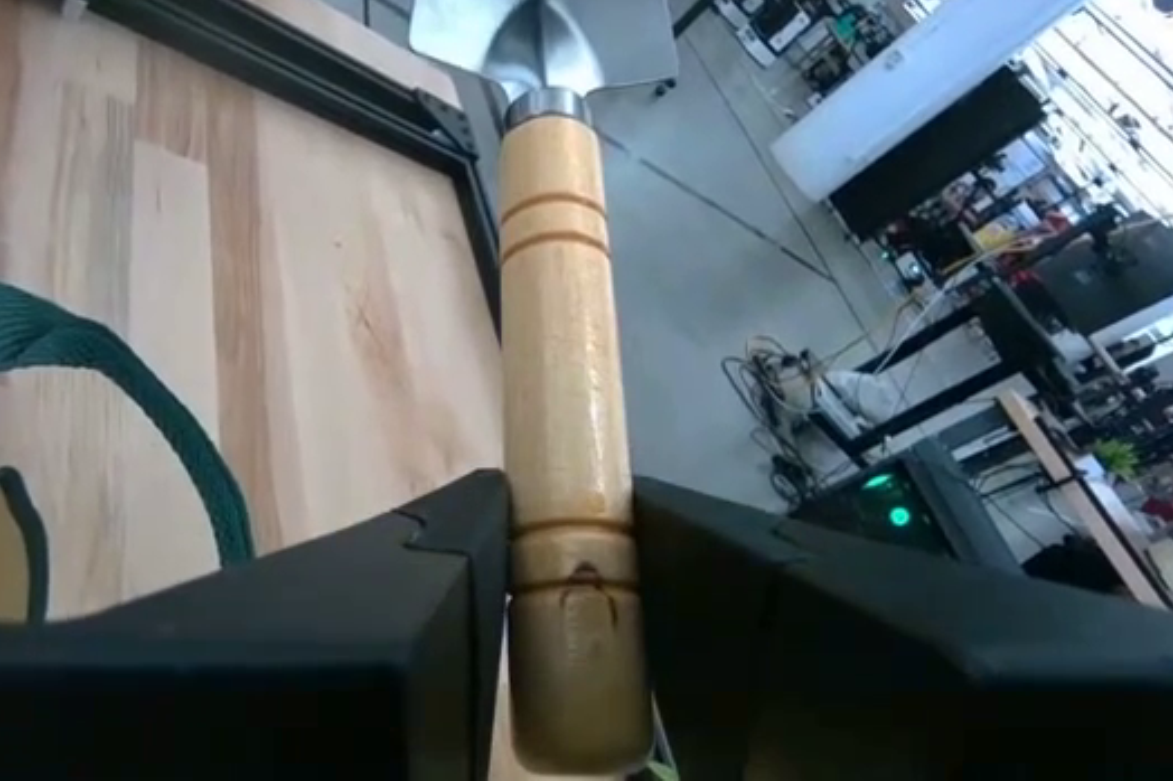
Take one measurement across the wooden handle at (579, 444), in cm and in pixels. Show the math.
Physical span ~ 1.6 cm
Edge pixels: (505, 448), (626, 442)
Apparent span = sqrt((626 - 505)**2 + (448 - 442)**2) = 121 px
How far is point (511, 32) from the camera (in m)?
0.139
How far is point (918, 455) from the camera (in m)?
2.605
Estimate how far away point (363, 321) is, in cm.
47.5
